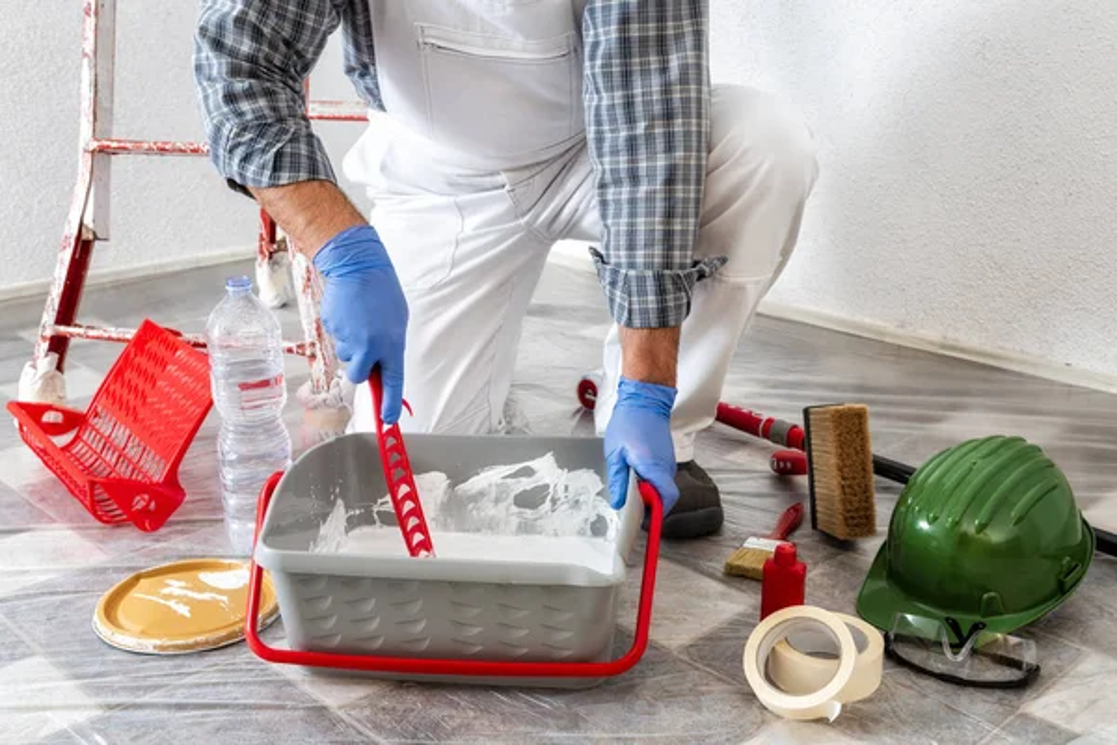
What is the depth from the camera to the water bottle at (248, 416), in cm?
157.6
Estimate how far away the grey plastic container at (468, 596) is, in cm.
104.8
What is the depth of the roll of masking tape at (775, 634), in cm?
108.6
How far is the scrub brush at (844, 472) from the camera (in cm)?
140.0
